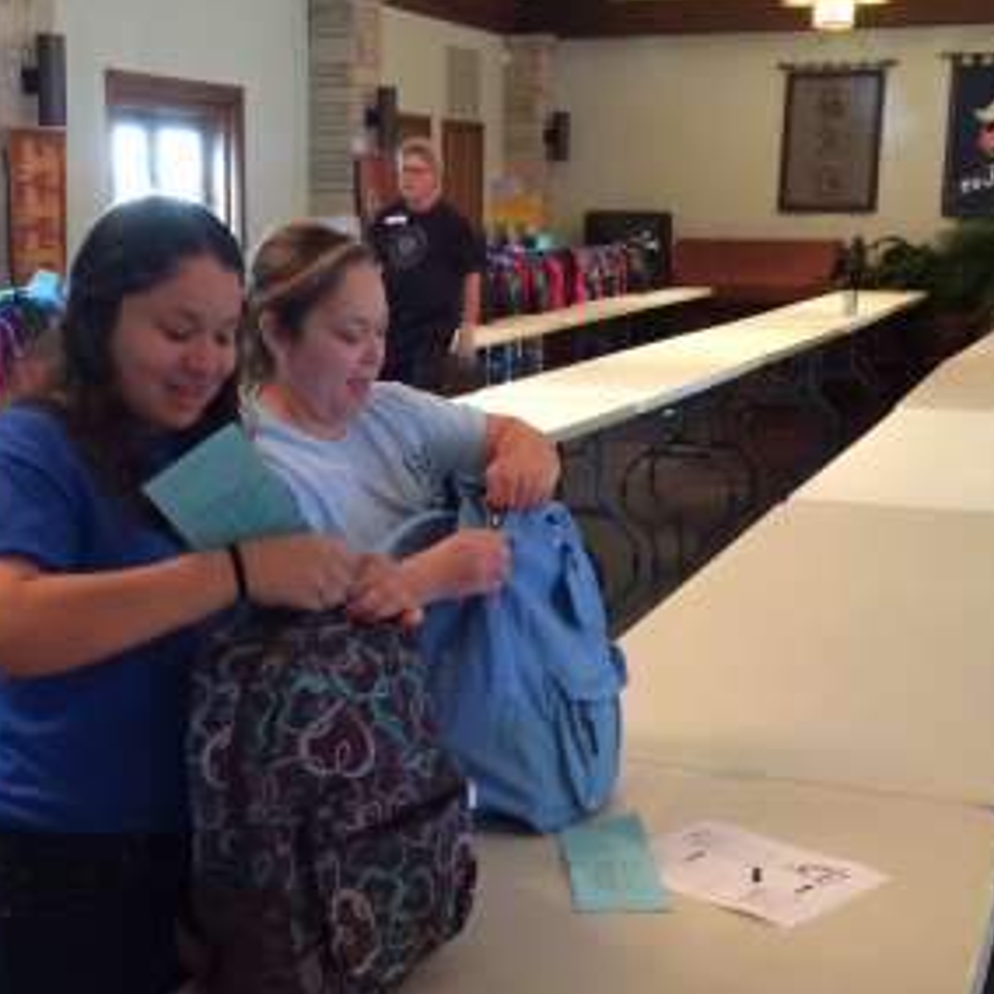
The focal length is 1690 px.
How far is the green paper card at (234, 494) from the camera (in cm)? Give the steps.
Edges: (224, 424), (304, 530)
Physical size ≈ 9.4 cm
Size in the image = sqrt((304 - 224)^2 + (530 - 424)^2) = 133 px
Depth = focal length * physical size / size in the image = 1690 * 9.4 / 133 = 119.4 cm
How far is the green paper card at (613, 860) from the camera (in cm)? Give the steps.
Edges: (561, 860), (657, 861)
Physical size ≈ 8.8 cm
Size in the image = sqrt((657 - 561)^2 + (861 - 860)^2) = 96 px
Depth = focal length * physical size / size in the image = 1690 * 8.8 / 96 = 154.9 cm
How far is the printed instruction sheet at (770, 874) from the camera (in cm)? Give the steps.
Edges: (654, 842), (853, 901)
Physical size ≈ 19.2 cm
Size in the image = sqrt((853 - 654)^2 + (901 - 842)^2) = 208 px
Depth = focal length * physical size / size in the image = 1690 * 19.2 / 208 = 156.0 cm
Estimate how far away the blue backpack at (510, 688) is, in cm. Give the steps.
Edges: (496, 516), (590, 817)
Physical size ≈ 29.8 cm
Size in the image = sqrt((590 - 496)^2 + (817 - 516)^2) = 315 px
Depth = focal length * physical size / size in the image = 1690 * 29.8 / 315 = 159.9 cm
